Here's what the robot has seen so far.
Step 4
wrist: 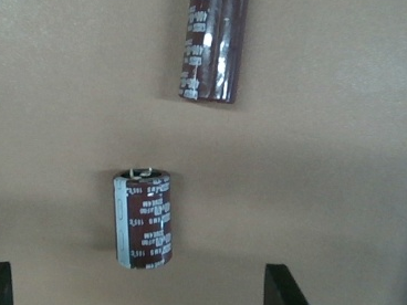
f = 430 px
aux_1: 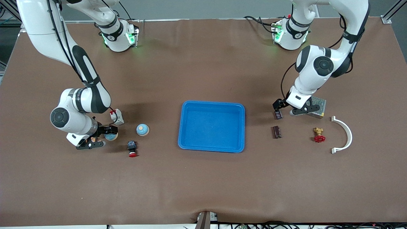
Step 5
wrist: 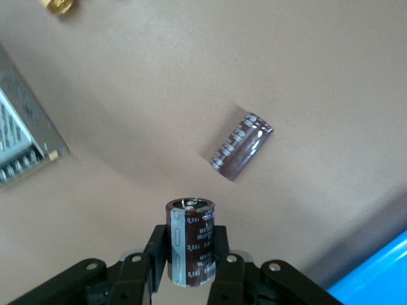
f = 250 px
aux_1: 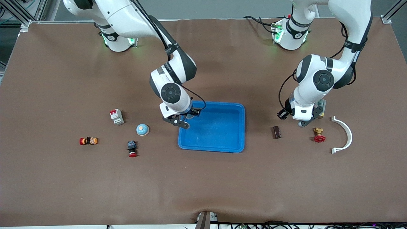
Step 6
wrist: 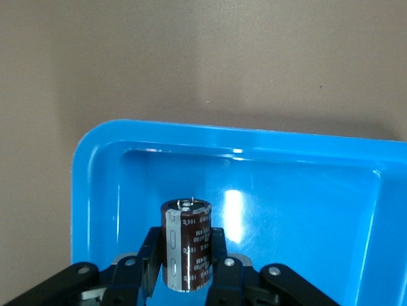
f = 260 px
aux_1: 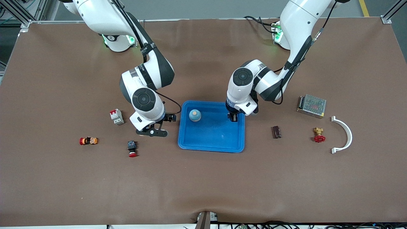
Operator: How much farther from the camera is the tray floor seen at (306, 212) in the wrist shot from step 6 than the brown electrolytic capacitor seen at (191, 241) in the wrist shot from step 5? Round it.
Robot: 8 centimeters.
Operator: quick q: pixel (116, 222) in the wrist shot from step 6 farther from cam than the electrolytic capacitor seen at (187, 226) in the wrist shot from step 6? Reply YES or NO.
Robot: YES.
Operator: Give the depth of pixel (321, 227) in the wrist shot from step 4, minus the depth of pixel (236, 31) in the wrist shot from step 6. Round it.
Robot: 7 centimeters.
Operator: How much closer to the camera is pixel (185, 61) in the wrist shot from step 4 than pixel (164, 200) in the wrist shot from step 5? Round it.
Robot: 5 centimeters.
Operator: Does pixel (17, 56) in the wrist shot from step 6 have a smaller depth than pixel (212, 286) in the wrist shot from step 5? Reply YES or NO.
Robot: NO.
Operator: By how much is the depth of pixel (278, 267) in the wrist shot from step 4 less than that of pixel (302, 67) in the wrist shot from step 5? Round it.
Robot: 8 centimeters.
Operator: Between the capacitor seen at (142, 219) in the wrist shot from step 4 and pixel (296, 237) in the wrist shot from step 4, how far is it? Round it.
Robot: ~10 centimeters.
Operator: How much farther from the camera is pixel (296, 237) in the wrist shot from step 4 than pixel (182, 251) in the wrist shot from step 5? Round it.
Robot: 12 centimeters.
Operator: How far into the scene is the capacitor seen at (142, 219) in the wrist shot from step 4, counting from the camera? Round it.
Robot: ~22 centimeters.
